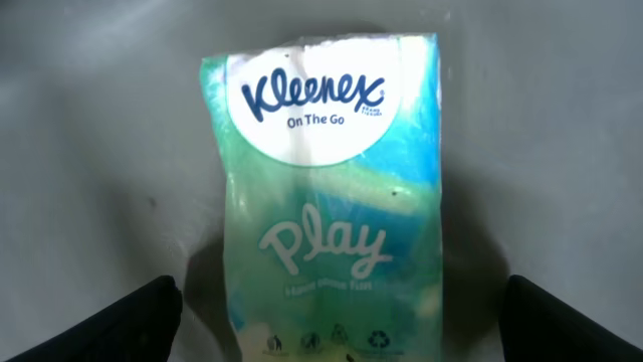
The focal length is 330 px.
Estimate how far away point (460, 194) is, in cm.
9.6
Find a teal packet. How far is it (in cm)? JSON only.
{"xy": [325, 106], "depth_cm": 6.8}
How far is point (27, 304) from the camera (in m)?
0.106
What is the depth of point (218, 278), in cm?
10.2
